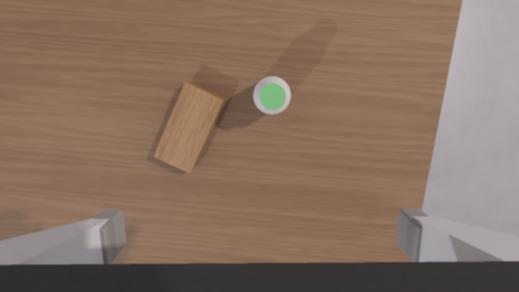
planar end effector move to the bottle = 13mm to the right / 37mm up
Fingers up or down in cam image for the spot at x=280, y=65 = up
gripper advance needed to reach the bottle = 246mm
